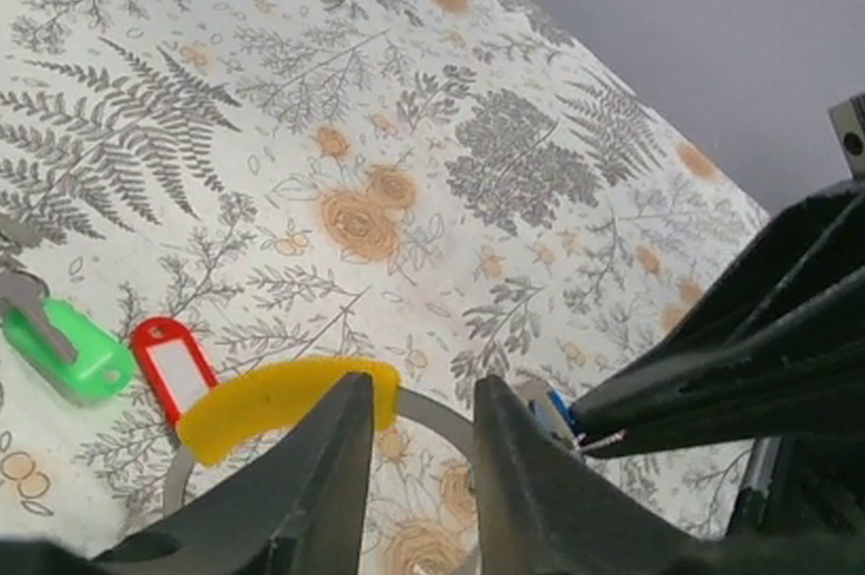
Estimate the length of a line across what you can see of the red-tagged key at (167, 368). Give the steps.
Physical span ≈ 2.2 cm
Edges: (147, 380), (201, 351)
Span in the image = √((201 − 147)² + (380 − 351)²) = 61 px
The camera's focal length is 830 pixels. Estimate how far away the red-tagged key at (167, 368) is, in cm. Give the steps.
Distance from the camera = focal length × physical span / span in the image = 830 × 2.2 / 61 = 29.9 cm
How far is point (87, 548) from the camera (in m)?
0.245
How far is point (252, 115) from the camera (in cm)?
40.7
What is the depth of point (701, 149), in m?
0.727
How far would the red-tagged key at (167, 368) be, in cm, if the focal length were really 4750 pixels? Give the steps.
Distance from the camera = focal length × physical span / span in the image = 4750 × 2.2 / 61 = 171.3 cm
